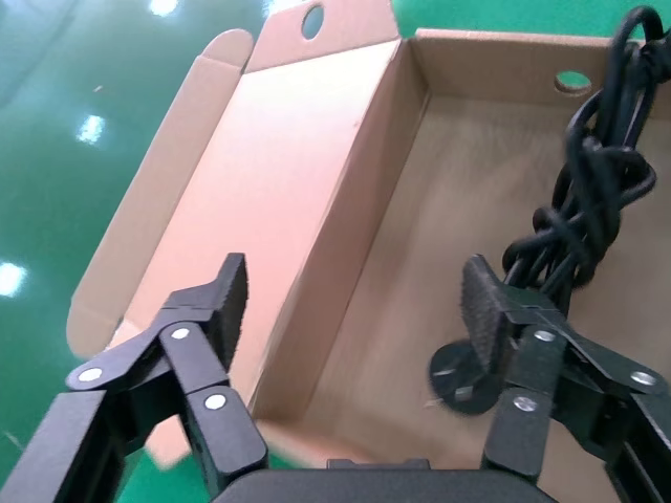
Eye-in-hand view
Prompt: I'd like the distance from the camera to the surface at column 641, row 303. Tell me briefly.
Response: Along the camera's viewing axis, the surface at column 641, row 303 is 22.1 cm out.

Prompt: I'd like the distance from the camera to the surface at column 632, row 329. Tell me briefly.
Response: Along the camera's viewing axis, the surface at column 632, row 329 is 21.9 cm out.

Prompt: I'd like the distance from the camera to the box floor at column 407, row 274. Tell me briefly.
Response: Along the camera's viewing axis, the box floor at column 407, row 274 is 26.3 cm out.

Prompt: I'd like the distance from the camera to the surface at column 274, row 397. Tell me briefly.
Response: Along the camera's viewing axis, the surface at column 274, row 397 is 23.7 cm out.

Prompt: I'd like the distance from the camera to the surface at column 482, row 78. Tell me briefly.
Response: Along the camera's viewing axis, the surface at column 482, row 78 is 25.9 cm out.

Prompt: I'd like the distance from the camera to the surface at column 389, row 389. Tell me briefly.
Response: Along the camera's viewing axis, the surface at column 389, row 389 is 24.9 cm out.

